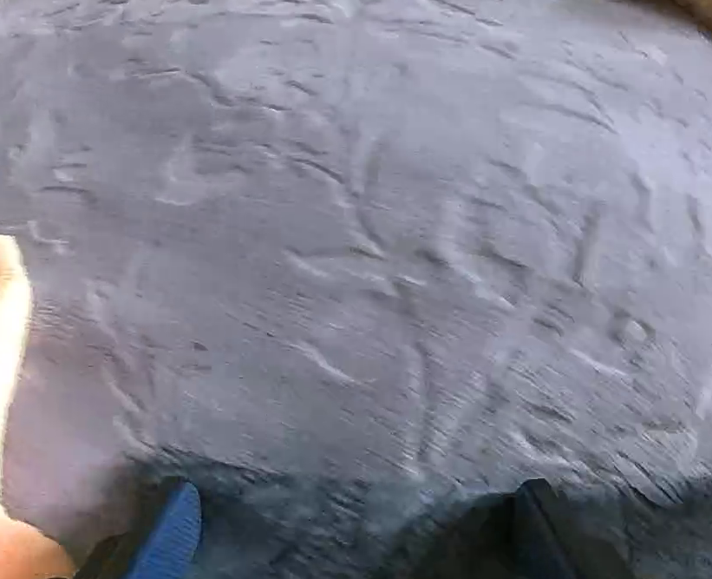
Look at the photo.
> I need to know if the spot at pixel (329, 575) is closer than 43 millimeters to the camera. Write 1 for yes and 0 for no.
0
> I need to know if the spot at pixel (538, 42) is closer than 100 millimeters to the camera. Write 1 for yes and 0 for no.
0
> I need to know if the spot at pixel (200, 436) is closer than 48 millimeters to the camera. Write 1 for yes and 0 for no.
0
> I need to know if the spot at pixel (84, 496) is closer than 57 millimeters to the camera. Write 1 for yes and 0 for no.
0
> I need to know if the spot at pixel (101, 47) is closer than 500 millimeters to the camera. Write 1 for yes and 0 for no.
1
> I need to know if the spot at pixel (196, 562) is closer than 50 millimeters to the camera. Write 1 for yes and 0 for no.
0
